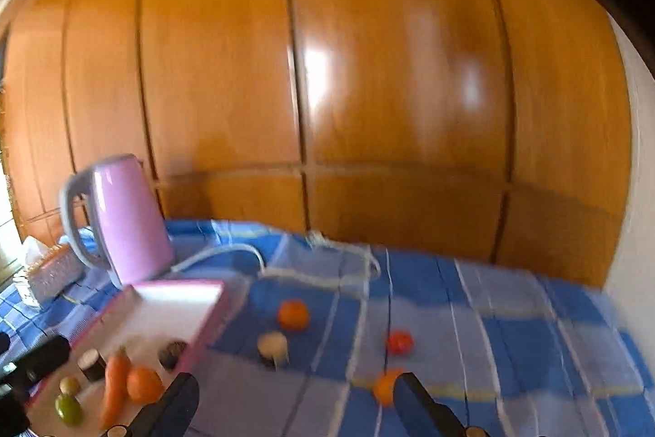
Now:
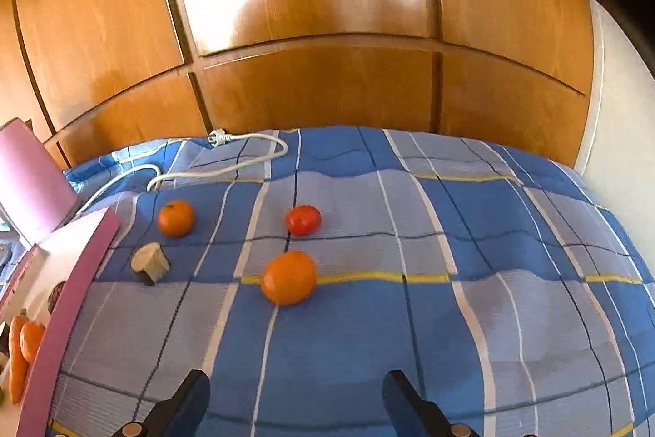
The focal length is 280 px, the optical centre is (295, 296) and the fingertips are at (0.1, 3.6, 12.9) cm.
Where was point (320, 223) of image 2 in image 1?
[411, 347]
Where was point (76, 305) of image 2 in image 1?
[197, 367]
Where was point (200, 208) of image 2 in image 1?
[313, 311]
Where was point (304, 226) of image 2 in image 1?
[400, 347]
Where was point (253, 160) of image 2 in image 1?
[353, 276]
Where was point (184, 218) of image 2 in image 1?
[303, 318]
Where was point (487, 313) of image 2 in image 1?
[518, 424]
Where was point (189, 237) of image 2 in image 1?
[303, 334]
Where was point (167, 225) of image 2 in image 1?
[288, 320]
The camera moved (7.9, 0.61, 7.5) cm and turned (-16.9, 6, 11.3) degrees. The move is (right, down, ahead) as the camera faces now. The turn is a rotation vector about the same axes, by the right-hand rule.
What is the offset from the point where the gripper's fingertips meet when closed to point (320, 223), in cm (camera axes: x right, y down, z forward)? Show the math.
Match in image 1: (411, 347)
Lens distortion: too large to triangulate
Depth by eye ≈ 23.5 cm
Right of the camera = (x − centre x) × depth / focal length = (320 − 295) × 23.5 / 280 = 2.1 cm
Down from the camera = (y − centre y) × depth / focal length = (223 − 296) × 23.5 / 280 = -6.1 cm
Offset = (right, down, depth) − fingertips = (2.1, -6.1, 23.5) − (0.1, 3.6, 12.9) = (2.0, -9.7, 10.6) cm
Between the fingers? no
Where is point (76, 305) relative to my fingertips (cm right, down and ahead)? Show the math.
Match in image 1: (197, 367)
Lens distortion: too large to triangulate
Depth by eye ≈ 21.2 cm
Right of the camera ≈ -21.4 cm
Down from the camera ≈ 0.9 cm
Offset = (right, down, depth) − fingertips = (-21.4, 0.9, 21.2) − (0.1, 3.6, 12.9) = (-21.5, -2.7, 8.3) cm
Between the fingers? no
